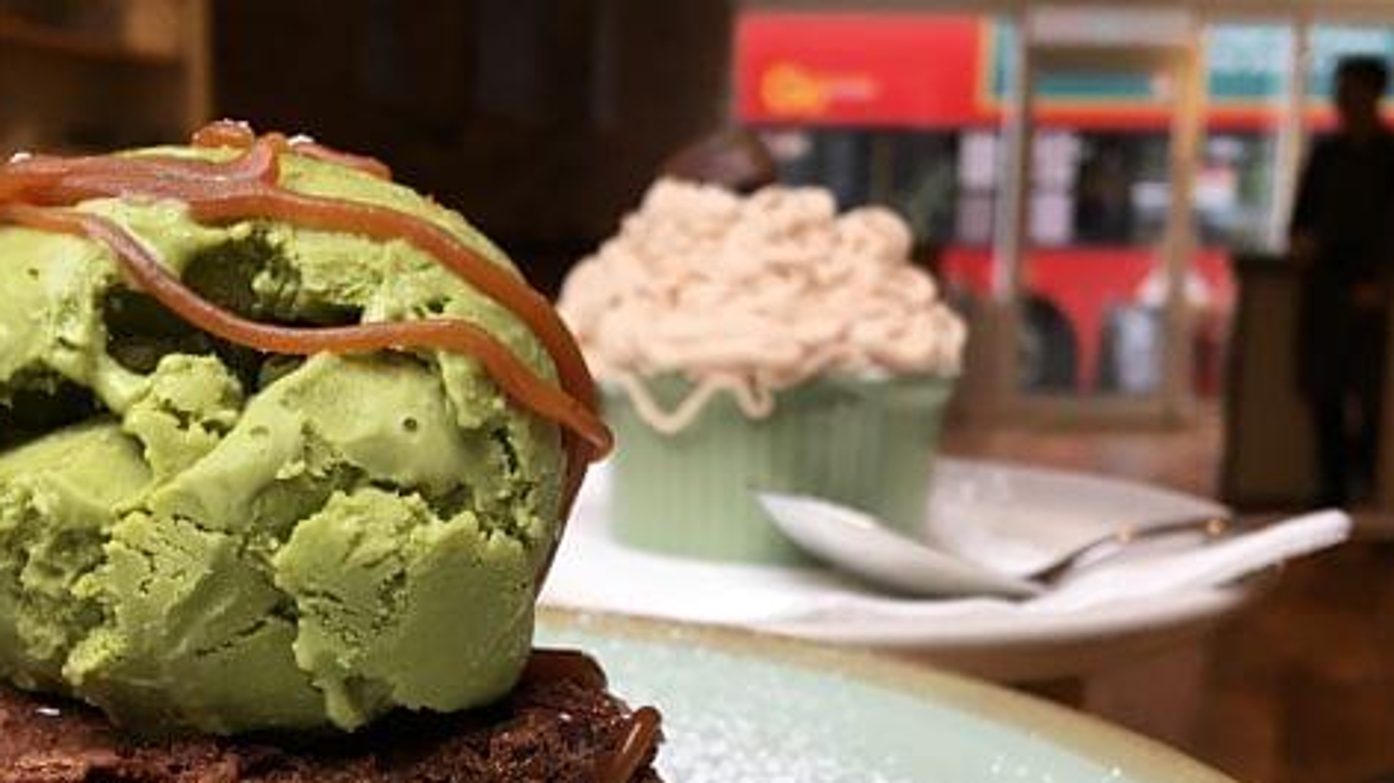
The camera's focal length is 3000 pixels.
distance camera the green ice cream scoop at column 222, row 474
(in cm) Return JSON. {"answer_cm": 27.9}
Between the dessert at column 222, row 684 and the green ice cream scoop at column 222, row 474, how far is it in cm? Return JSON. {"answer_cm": 2.1}
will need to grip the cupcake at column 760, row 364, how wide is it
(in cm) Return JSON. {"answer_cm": 6.4}
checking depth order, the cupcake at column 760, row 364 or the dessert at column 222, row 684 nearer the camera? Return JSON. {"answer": "dessert"}
